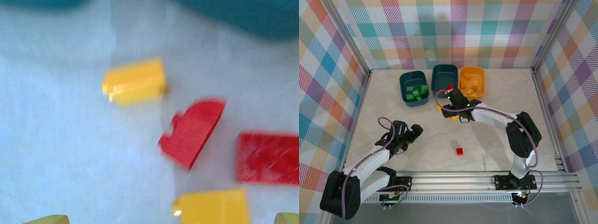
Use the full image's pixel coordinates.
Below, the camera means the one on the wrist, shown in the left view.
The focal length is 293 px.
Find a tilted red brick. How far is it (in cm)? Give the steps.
Position in the image: (191, 132)
Edges: (172, 159), (207, 100)
Span in pixels = sqrt((207 - 172)^2 + (159 - 100)^2) = 69 px
True span: about 4.3 cm
Depth = focal length * true span / span in pixels = 293 * 4.3 / 69 = 18.3 cm
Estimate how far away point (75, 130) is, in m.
0.217
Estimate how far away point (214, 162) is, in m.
0.202
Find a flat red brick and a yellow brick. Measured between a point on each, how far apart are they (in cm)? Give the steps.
Flat red brick: at (278, 158), depth: about 17.7 cm
Yellow brick: at (133, 80), depth: about 18.8 cm
Difference in the image plane: about 10.1 cm
Depth difference = 18.8 - 17.7 = 1.1 cm
Distance = sqrt(difference in the image plane^2 + depth difference^2) = sqrt(10.1^2 + 1.1^2) = 10.2 cm
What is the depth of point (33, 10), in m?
0.245
